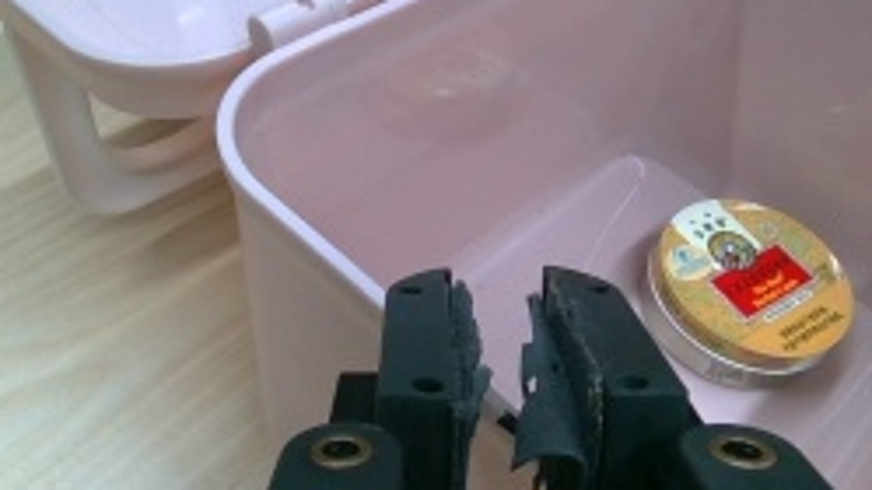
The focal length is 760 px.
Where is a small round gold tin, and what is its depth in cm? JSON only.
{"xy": [751, 288], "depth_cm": 26.4}
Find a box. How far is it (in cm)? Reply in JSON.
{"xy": [747, 40], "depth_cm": 27.0}
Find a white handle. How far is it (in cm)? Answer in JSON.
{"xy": [117, 180], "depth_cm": 25.2}
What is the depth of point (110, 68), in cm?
17.3
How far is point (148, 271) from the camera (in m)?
0.26
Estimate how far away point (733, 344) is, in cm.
25.0
